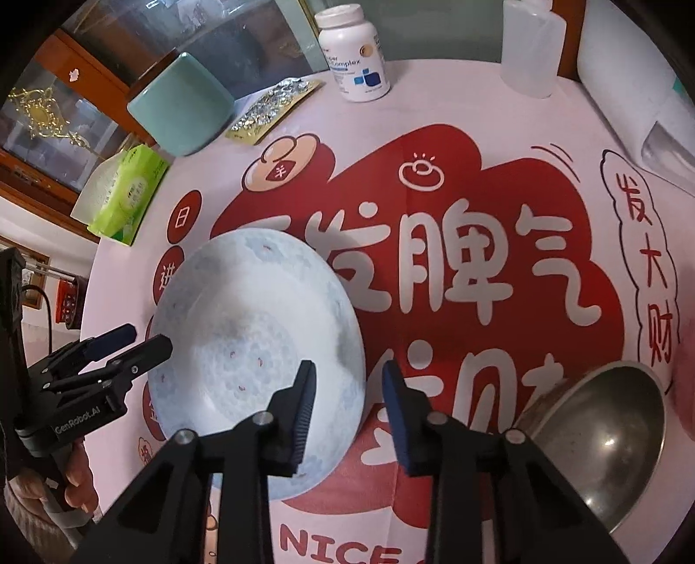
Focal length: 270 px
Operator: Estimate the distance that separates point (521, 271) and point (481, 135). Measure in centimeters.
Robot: The distance from point (521, 271) to point (481, 135) is 11.8 centimetres.
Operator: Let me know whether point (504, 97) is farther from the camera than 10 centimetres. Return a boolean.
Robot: true
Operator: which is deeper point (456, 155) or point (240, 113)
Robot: When point (456, 155) and point (240, 113) are compared by camera distance, the farther is point (240, 113).
